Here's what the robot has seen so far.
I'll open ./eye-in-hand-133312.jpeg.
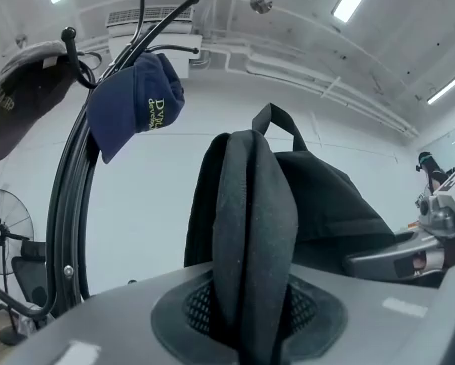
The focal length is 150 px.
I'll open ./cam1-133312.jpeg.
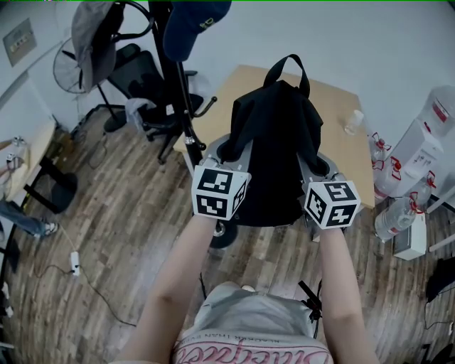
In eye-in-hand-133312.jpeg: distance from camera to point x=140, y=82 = 0.6 ft
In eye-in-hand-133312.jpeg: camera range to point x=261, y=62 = 4.3 ft
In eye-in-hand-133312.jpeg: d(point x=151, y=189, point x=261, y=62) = 5.4 ft
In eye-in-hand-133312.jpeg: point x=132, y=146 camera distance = 4.4 ft
